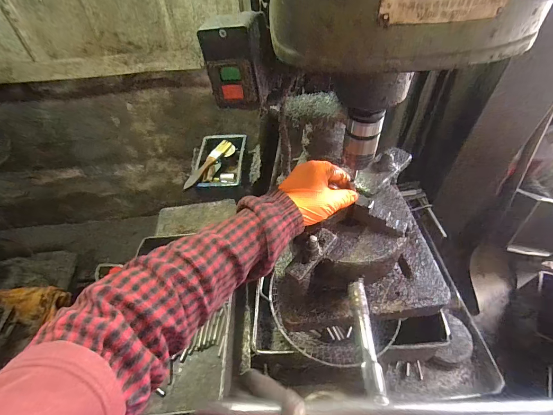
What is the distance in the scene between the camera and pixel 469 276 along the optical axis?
1.428 m

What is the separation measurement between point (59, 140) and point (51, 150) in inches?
2.64

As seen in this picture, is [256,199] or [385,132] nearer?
[256,199]

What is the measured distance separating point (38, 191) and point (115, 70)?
0.846 m

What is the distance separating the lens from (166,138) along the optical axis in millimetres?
1455

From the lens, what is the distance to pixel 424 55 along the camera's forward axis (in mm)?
224

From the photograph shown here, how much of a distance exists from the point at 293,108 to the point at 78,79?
3.541 ft

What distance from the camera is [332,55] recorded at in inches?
9.03

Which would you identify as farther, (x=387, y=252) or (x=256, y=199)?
(x=387, y=252)

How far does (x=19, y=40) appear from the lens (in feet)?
3.432

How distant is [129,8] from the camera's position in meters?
1.003

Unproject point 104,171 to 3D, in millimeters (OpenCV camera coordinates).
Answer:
(-865, -178, 1562)

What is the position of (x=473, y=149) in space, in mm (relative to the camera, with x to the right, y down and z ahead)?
(663, -195, 1040)

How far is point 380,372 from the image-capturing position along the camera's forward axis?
0.387 meters

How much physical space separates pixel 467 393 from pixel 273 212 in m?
0.892

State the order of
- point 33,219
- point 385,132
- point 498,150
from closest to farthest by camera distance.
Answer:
point 498,150 < point 385,132 < point 33,219

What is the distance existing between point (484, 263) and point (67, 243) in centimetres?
226.3

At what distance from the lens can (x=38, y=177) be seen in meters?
1.505

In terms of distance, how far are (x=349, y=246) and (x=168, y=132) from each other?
121.3 centimetres

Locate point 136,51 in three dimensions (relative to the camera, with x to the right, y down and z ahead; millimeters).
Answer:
(-504, -565, 1118)

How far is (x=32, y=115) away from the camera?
1.309m

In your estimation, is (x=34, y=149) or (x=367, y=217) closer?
(x=367, y=217)

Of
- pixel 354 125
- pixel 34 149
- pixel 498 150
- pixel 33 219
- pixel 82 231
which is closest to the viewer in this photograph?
pixel 354 125
